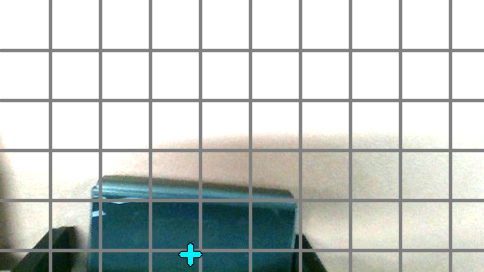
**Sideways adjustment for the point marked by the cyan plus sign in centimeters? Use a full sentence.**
The left-right offset of the point marked by the cyan plus sign with respect to the end effector is 0.5 centimetres right.

